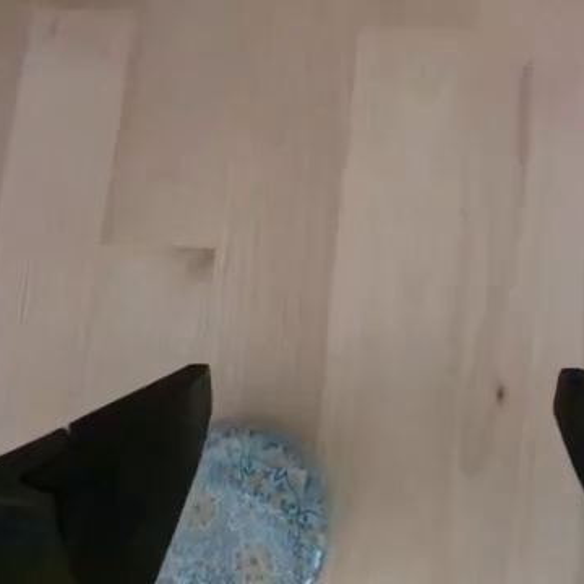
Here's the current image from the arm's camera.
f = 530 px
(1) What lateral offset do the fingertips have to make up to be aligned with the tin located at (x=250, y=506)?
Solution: 3.5 cm to the left.
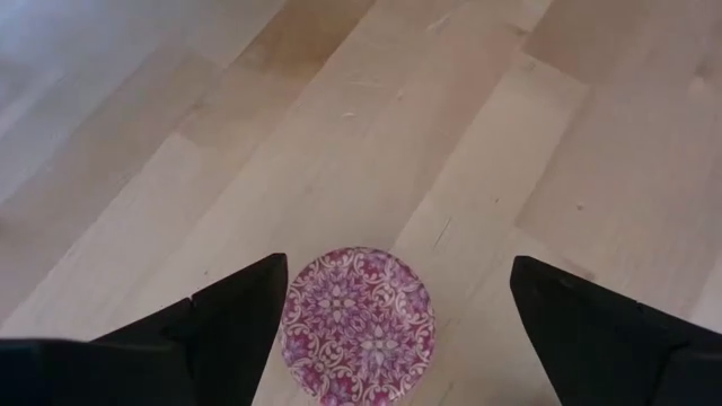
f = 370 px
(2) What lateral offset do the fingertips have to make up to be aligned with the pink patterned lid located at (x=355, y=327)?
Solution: 1.4 cm to the left.
